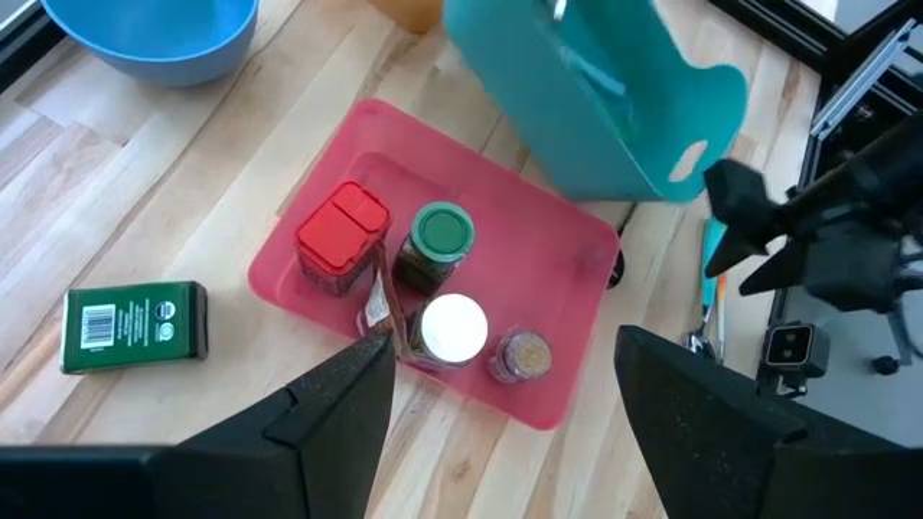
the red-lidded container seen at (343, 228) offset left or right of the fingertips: Left: 3.8 in.
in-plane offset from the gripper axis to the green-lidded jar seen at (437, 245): Left: 1.2 in, then down: 1.6 in.
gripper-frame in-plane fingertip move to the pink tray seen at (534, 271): Right: 2.2 in, then down: 4.1 in.
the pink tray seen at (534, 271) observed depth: 17.7 in.
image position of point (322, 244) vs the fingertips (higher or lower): Higher.
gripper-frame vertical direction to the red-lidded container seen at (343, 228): Down.
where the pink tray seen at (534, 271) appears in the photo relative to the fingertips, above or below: Above.
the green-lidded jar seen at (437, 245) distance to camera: 12.4 in.
